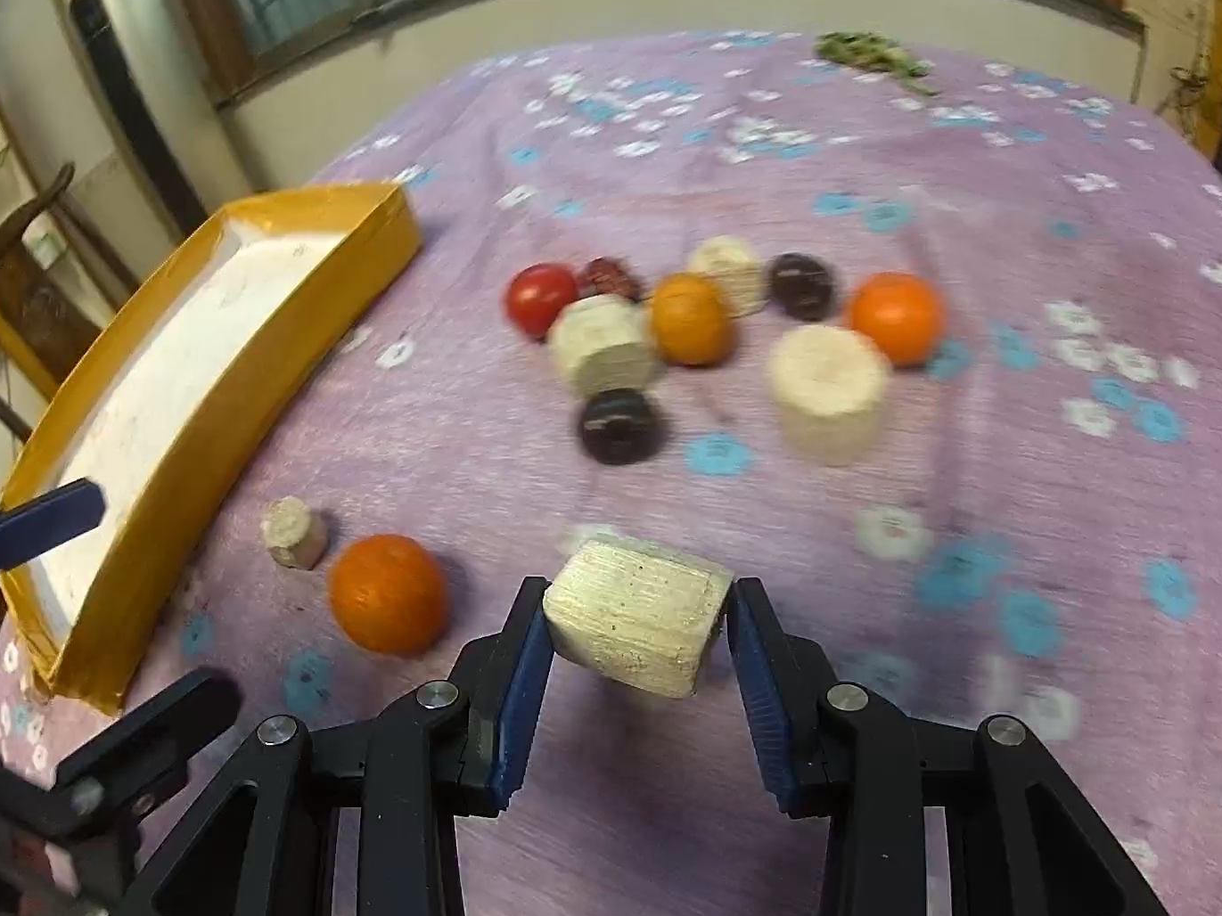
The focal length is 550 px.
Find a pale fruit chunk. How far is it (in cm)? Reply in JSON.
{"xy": [632, 609], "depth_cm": 10.1}
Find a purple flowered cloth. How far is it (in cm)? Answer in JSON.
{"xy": [1087, 533], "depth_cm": 12.7}
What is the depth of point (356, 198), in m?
0.274
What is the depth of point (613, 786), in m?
0.116
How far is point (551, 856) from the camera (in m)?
0.107
